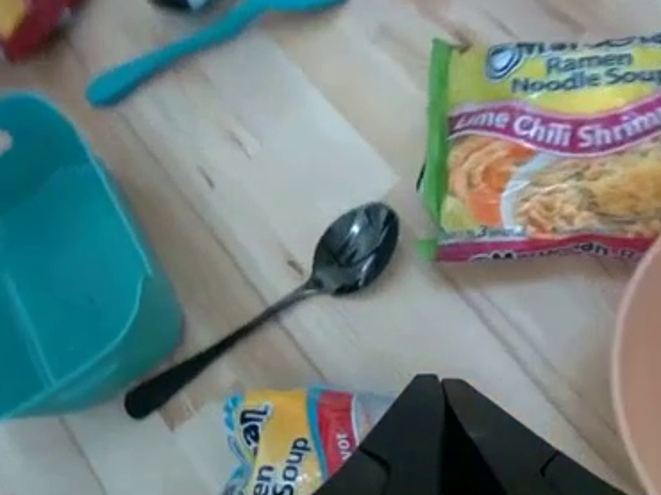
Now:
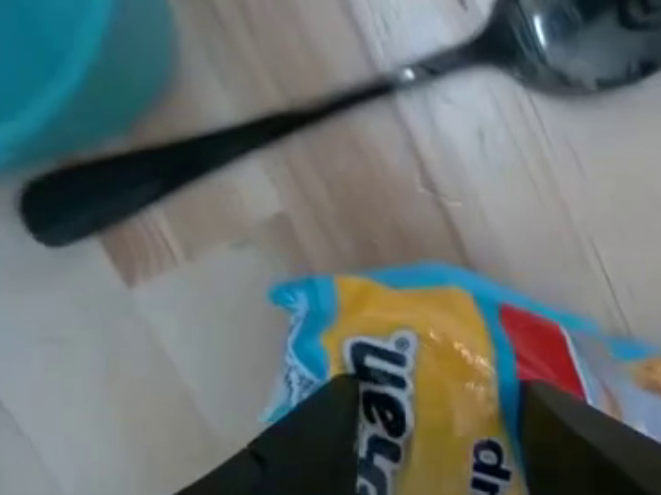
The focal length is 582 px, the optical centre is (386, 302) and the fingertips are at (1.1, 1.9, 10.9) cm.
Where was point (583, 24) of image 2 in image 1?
[334, 264]
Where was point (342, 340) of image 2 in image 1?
[240, 411]
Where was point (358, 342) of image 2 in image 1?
[245, 409]
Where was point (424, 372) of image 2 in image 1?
[274, 416]
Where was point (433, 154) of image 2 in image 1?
[299, 336]
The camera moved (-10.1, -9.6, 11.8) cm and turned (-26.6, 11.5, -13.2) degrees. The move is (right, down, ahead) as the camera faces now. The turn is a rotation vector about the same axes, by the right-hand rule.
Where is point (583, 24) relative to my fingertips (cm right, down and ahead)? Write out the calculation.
In image 1: (334, 264)
Lens distortion: small
Corrected for the turn = (334, 264) rotated by (26.6, -11.5, 13.2) degrees = (241, -75)
Shift in x = 241 − 583 = -342 px
Pixels from centre = 241 − 386 = -145 px
Depth = (focal length × move right − pixels from centre × move ahead) / shift = (582 × (-10.1) − (-145) × 11.8) / (-342) = (-5878.2 − (-1711)) / (-342) = -4167.2 / (-342) = 12.2 cm
Right of the camera = (x − centre x) × depth / focal length = (583 − 386) × 12.2 / 582 = 4.1 cm
Down from the camera = (y − centre y) × depth / focal length = (24 − 302) × 12.2 / 582 = -5.8 cm
Offset = (right, down, depth) − fingertips = (4.1, -5.8, 12.2) − (1.1, 1.9, 10.9) = (3.0, -7.7, 1.3) cm
Between the fingers? no
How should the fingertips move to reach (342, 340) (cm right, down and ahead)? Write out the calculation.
In image 1: (240, 411)
Lens distortion: small
Corrected for the turn = (240, 411) rotated by (26.6, -11.5, 13.2) degrees = (107, 78)
Shift in y = 78 − 340 = -262 px
Pixels from centre = 78 − 302 = -224 px
Depth = (focal length × move down − pixels from centre × move ahead) / shift = (582 × (-9.6) − (-224) × 11.8) / (-262) = (-5587.2 − (-2643.2)) / (-262) = -2944 / (-262) = 11.2 cm
Right of the camera = (x − centre x) × depth / focal length = (342 − 386) × 11.2 / 582 = -0.8 cm
Down from the camera = (y − centre y) × depth / focal length = (340 − 302) × 11.2 / 582 = 0.7 cm
Offset = (right, down, depth) − fingertips = (-0.8, 0.7, 11.2) − (1.1, 1.9, 10.9) = (-1.9, -1.2, 0.3) cm
Between the fingers? maybe
